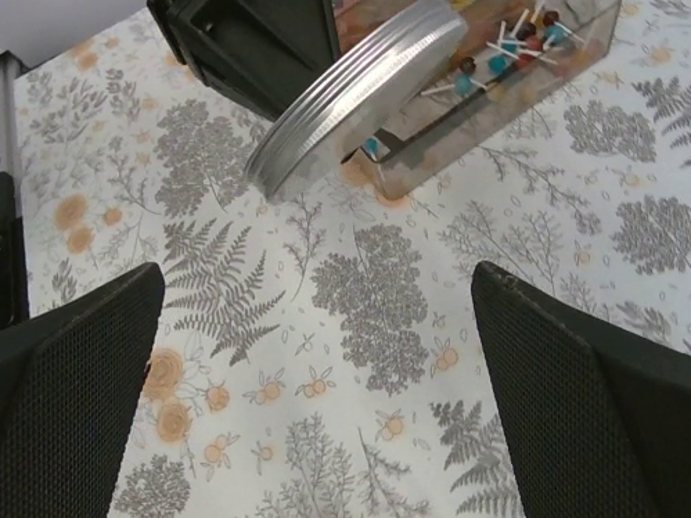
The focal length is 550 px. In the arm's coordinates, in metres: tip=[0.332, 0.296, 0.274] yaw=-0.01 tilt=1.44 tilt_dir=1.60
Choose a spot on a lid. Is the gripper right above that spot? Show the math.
Lid: at (374, 79)
Where the gripper would land: (430, 431)
Error right in the image ~ 0.025 m, ignoring height (the point only appears left of the landing spot because of the viewpoint)
Error up in the image ~ 0.036 m
Image right, in the arm's axes = (cos(yaw), sin(yaw)) = (cos(-0.01), sin(-0.01)) = (1.000, -0.010)
Image up, in the arm's axes = (-sin(yaw), cos(yaw)) = (0.010, 1.000)
Move = error right * image right + error up * image up = 0.025 * (1.000, -0.010) + 0.036 * (0.010, 1.000) = (0.025, 0.036) m
Target = tip + move = (0.332, 0.296) + (0.025, 0.036) = (0.357, 0.332) m
Distance to move = sqrt(0.025**2 + 0.036**2) = 0.044 m
Lined up (within 0.02 m)? 0.044 >= 0.02, so no
